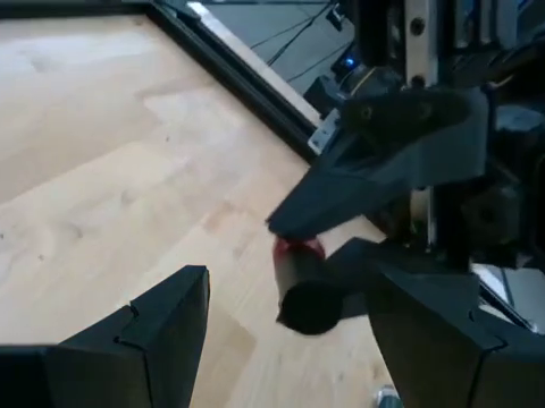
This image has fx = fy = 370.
Question: Determine whether the surface at (x=3, y=91) is positioned farther from the camera than the surface at (x=396, y=314).
Answer: Yes.

Question: How far is the surface at (x=86, y=88) from where the picture was taken? [inches] Reply in plain English.
Answer: 12.8 inches or so.

Question: Say which is nearer to the lens: the surface at (x=392, y=321) or the surface at (x=5, y=59). Reply in plain English.
Answer: That's the surface at (x=392, y=321).

Question: If you measured straight from the surface at (x=370, y=111) to the surface at (x=3, y=91) with a ruler, what would you get? [inches] Reply in plain English.
Answer: Around 10.9 inches, point to point.

Question: Let me know the depth of the surface at (x=370, y=111). [inches] Reply in plain English.
Answer: The depth is 5.8 inches.

